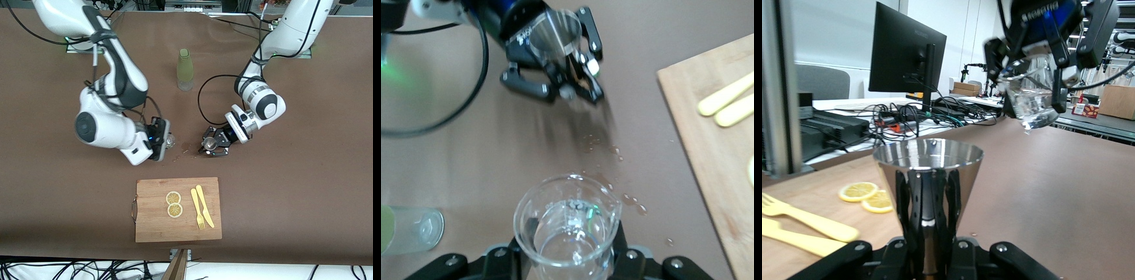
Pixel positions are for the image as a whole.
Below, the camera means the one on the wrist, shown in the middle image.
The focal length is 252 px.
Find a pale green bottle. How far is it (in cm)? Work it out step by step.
Position in the image: (408, 230)
Edge pixels: (412, 206), (412, 251)
Apparent span = 251 - 206 = 45 px
Physical span ≈ 6.9 cm
Depth = focal length · physical span / apparent span = 252 · 6.9 / 45 = 38.6 cm
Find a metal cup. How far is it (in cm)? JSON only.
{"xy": [556, 36], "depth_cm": 23.3}
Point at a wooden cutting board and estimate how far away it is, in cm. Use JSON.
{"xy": [705, 153], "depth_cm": 30.8}
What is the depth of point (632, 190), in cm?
34.2
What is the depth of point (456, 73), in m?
0.523
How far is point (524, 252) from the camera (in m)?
0.126
